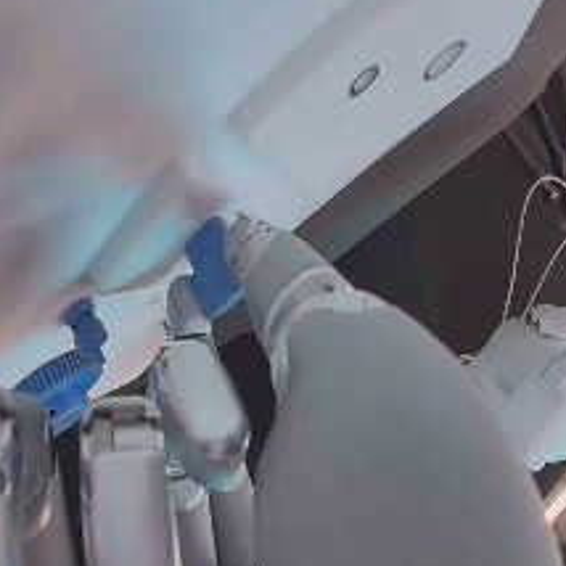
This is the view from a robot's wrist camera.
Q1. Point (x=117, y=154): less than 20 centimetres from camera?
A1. Yes.

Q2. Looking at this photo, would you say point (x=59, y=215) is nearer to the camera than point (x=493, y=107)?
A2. Yes.

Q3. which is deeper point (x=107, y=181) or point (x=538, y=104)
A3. Point (x=538, y=104).

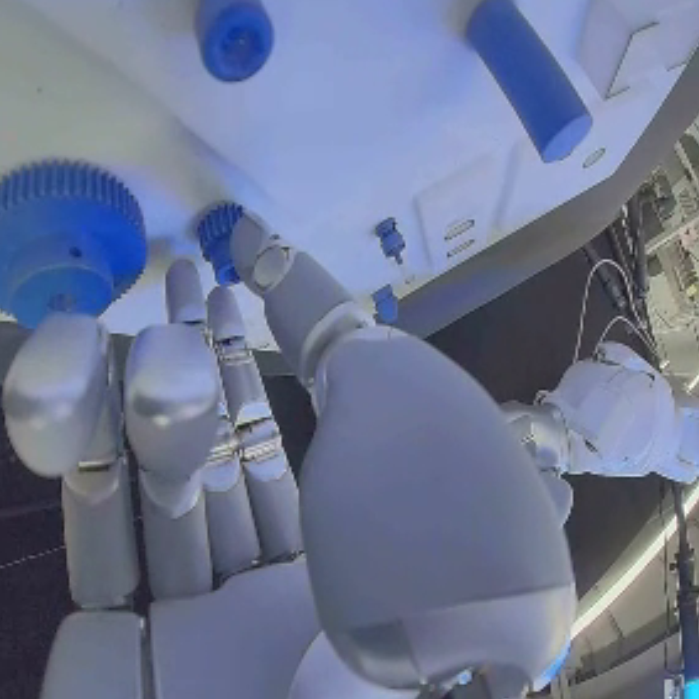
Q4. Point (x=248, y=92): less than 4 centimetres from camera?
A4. No.

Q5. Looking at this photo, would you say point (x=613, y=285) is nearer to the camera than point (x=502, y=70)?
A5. No.

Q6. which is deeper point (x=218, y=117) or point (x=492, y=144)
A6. Point (x=492, y=144).

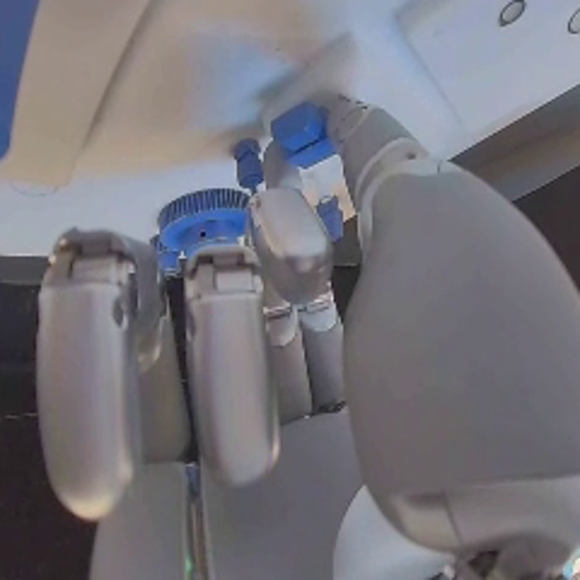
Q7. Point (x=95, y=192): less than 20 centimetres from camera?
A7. Yes.

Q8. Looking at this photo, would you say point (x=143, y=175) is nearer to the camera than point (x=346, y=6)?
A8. No.

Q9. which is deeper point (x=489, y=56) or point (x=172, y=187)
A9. Point (x=172, y=187).

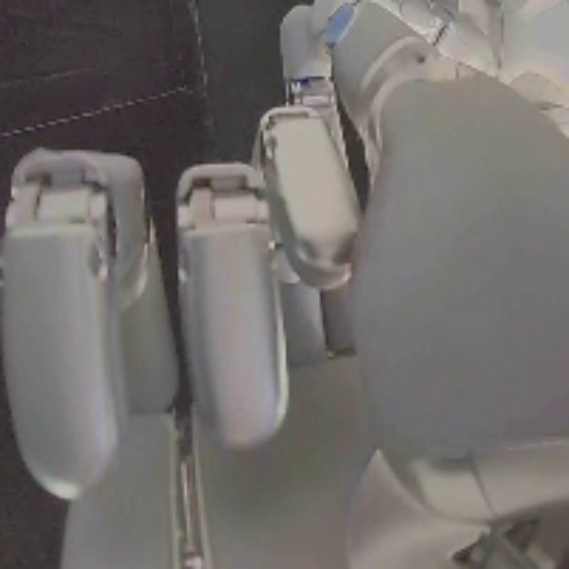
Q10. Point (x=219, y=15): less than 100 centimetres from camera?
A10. Yes.

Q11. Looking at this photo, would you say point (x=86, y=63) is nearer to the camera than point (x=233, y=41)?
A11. Yes.

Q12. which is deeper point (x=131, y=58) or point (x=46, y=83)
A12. Point (x=131, y=58).

